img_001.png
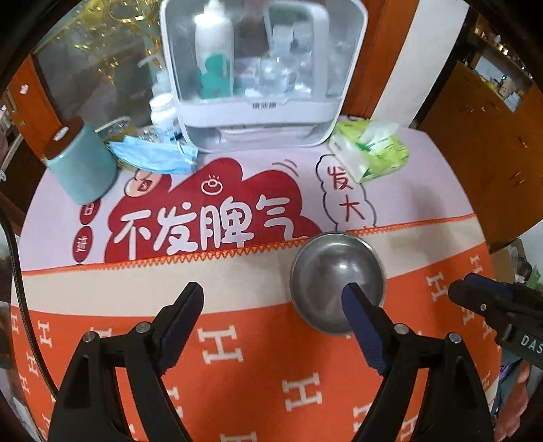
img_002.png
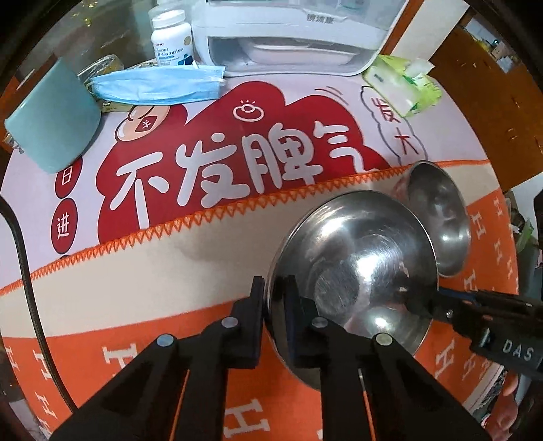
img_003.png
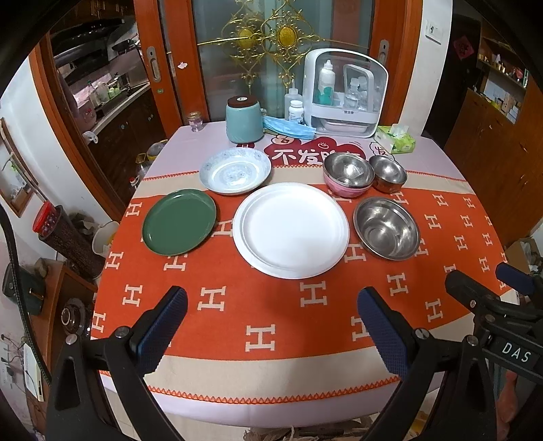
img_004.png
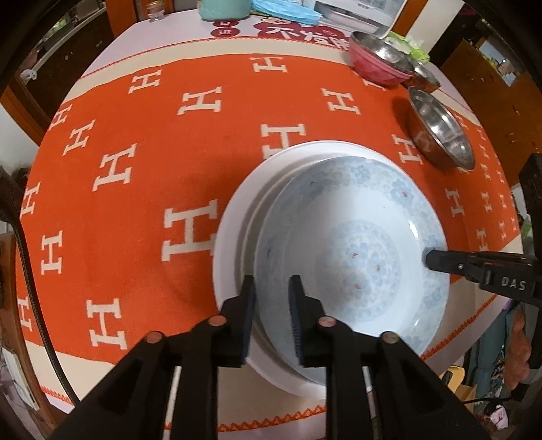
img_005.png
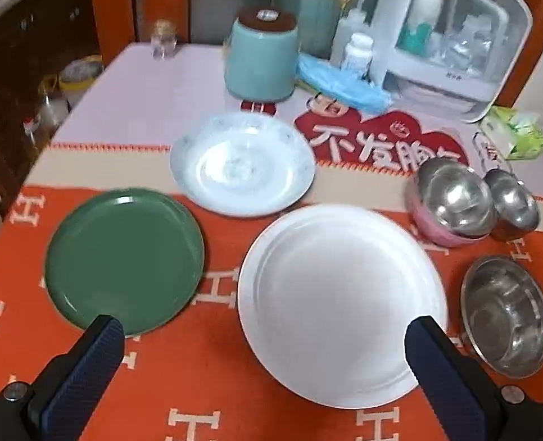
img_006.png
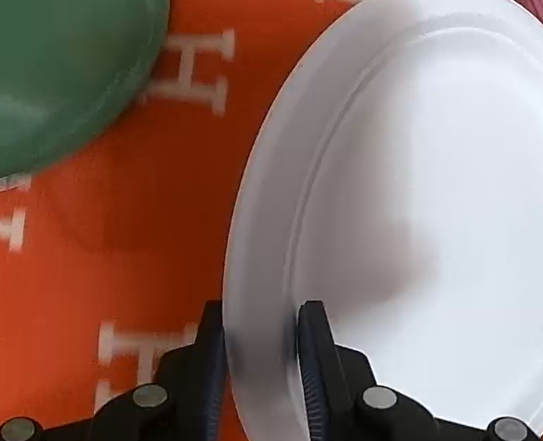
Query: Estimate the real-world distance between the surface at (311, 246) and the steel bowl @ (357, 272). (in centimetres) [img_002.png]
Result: Roughly 4.1 cm.
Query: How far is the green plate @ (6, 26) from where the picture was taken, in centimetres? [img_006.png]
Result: Roughly 16.9 cm.
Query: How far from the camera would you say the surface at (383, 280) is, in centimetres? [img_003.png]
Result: Roughly 34.3 cm.
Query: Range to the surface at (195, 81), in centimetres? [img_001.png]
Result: Roughly 21.7 cm.
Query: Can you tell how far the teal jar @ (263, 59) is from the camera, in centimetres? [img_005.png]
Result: Roughly 45.9 cm.
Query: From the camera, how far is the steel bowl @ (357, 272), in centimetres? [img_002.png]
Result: Roughly 13.3 cm.
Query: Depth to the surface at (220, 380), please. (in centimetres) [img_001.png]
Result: Roughly 19.0 cm.
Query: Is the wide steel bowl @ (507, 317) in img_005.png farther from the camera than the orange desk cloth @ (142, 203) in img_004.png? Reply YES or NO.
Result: YES.
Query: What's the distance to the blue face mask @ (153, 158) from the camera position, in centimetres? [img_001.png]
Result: Roughly 27.7 cm.
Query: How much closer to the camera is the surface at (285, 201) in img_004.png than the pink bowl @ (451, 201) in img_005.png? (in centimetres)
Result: 26.9 cm.
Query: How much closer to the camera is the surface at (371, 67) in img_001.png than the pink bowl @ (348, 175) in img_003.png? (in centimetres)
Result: 15.8 cm.
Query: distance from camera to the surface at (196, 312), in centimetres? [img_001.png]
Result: Roughly 10.0 cm.
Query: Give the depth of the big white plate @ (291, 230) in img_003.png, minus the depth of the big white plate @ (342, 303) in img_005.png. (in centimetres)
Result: 6.3 cm.
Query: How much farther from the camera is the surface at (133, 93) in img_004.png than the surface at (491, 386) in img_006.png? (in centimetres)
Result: 2.4 cm.
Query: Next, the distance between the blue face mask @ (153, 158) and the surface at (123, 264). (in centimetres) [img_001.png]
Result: Roughly 16.7 cm.
